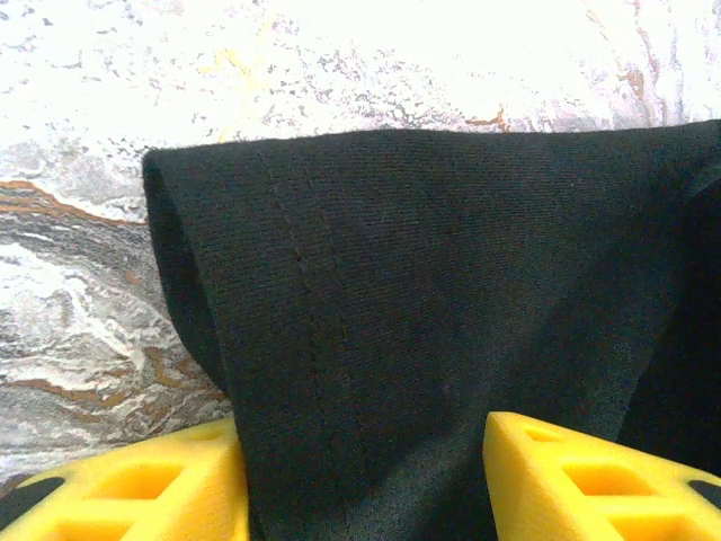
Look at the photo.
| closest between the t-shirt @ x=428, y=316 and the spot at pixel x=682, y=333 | the t-shirt @ x=428, y=316 |
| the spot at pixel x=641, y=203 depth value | 13.7 cm |
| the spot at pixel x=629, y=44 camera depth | 13.6 cm |
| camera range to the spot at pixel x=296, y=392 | 7.8 cm |
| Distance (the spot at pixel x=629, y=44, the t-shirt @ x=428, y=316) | 11.2 cm |
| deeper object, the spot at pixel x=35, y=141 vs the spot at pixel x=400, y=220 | the spot at pixel x=400, y=220 |
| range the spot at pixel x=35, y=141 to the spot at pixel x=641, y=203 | 15.4 cm |
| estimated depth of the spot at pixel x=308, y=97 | 8.7 cm |
